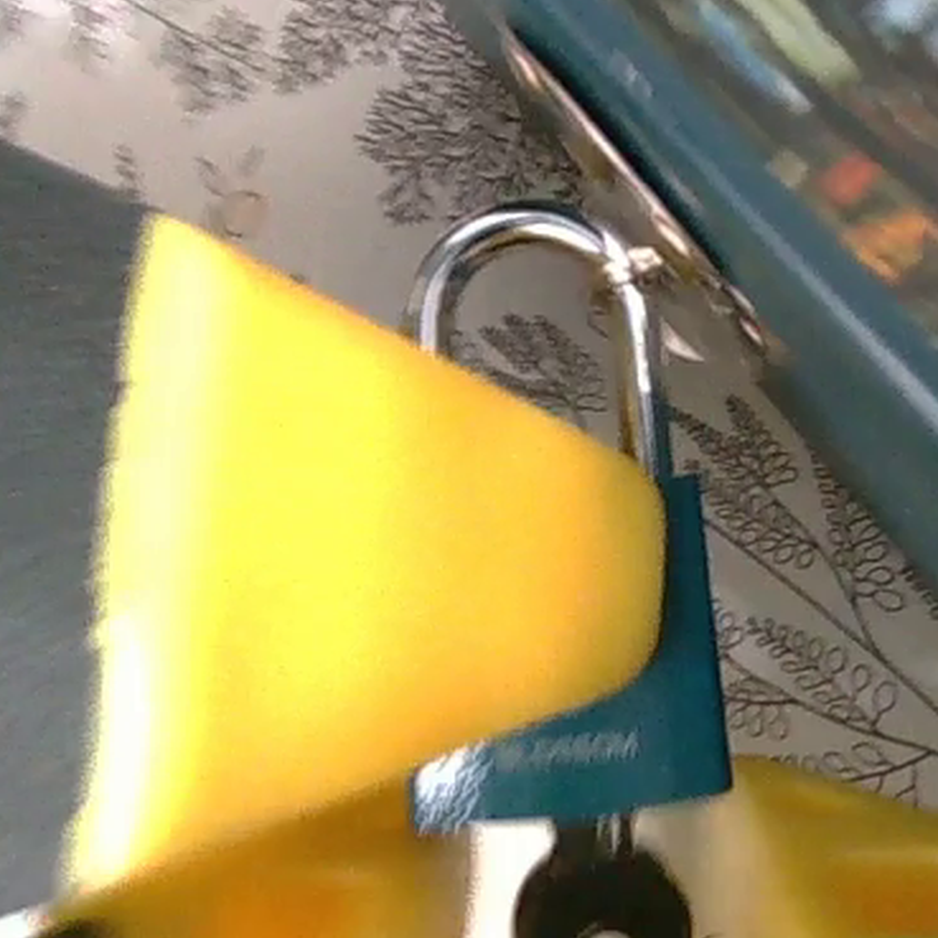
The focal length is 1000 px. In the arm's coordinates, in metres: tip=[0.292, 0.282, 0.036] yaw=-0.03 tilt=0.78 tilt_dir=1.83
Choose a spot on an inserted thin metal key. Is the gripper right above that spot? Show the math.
Inserted thin metal key: pixel (596, 936)
Going straight down, the gripper lands at: (597, 804)
Offset right in the image ≈ 0.005 m
Offset up in the image ≈ -0.008 m
Image right, in the arm's axes = (cos(yaw), sin(yaw)) = (cos(-0.03), sin(-0.03)) = (1.000, -0.030)
Image up, in the arm's axes = (-sin(yaw), cos(yaw)) = (0.030, 1.000)
Move = offset right × image right + offset up × image up = 0.005 × (1.000, -0.030) + (-0.008) × (0.030, 1.000) = (0.005, -0.008) m
Goal = tip + move = (0.292, 0.282) + (0.005, -0.008) = (0.297, 0.274) m
Length of the move = √(0.005² + (-0.008)²) = 0.009 m
Lined up (within 0.02 m)? 0.009 < 0.02, so yes
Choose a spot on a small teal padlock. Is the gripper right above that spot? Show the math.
Small teal padlock: pixel (631, 763)
Going straight down, the gripper lands at: (597, 804)
Offset right in the image ≈ 0.009 m
Offset up in the image ≈ 0.004 m
Image right, in the arm's axes = (cos(yaw), sin(yaw)) = (cos(-0.03), sin(-0.03)) = (1.000, -0.030)
Image up, in the arm's axes = (-sin(yaw), cos(yaw)) = (0.030, 1.000)
Move = offset right × image right + offset up × image up = 0.009 × (1.000, -0.030) + 0.004 × (0.030, 1.000) = (0.009, 0.004) m
Goal = tip + move = (0.292, 0.282) + (0.009, 0.004) = (0.301, 0.286) m
Length of the move = √(0.009² + 0.004²) = 0.010 m
Lined up (within 0.02 m)? 0.010 < 0.02, so yes
